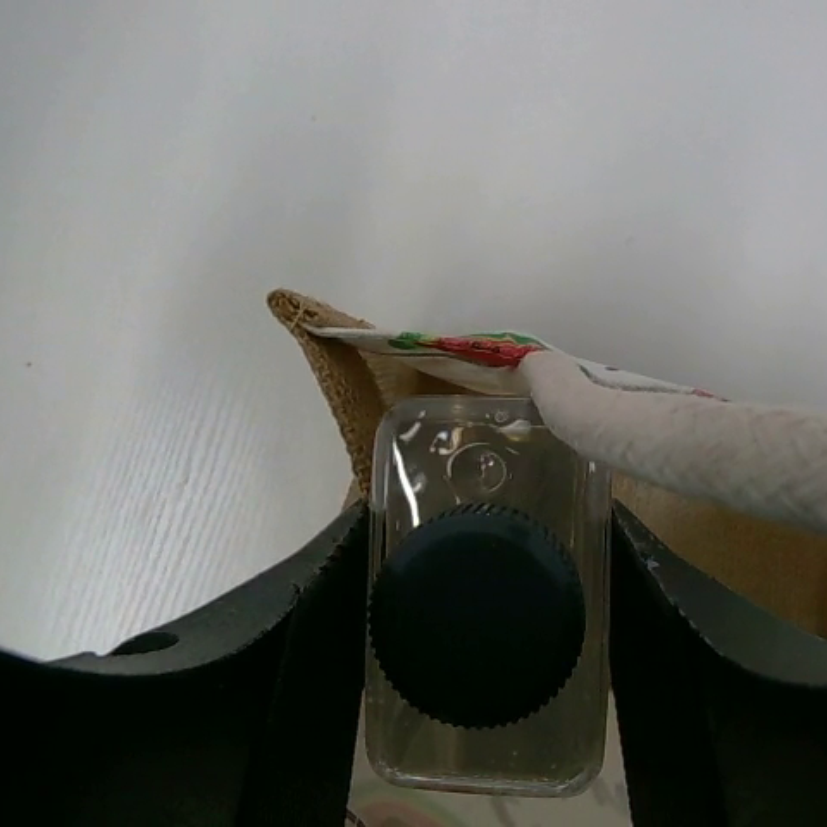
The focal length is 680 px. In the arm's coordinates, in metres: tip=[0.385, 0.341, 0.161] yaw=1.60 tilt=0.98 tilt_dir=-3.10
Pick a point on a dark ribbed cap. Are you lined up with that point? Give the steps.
Dark ribbed cap: pixel (479, 617)
Going straight down, the gripper lands at: (489, 510)
Offset right in the picture ≈ 0.001 m
Offset up in the picture ≈ -0.015 m
Picture right, in the arm's axes = (cos(yaw), sin(yaw)) = (cos(1.60), sin(1.60)) = (-0.029, 1.000)
Picture up, in the arm's axes = (-sin(yaw), cos(yaw)) = (-1.000, -0.029)
Move = offset right × picture right + offset up × picture up = 0.001 × (-0.029, 1.000) + (-0.015) × (-1.000, -0.029) = (0.015, 0.001) m
Target = tip + move = (0.385, 0.341) + (0.015, 0.001) = (0.400, 0.342) m
Distance to move = √(0.015² + 0.001²) = 0.015 m
Lined up (within 0.02 m)? 0.015 < 0.02, so yes
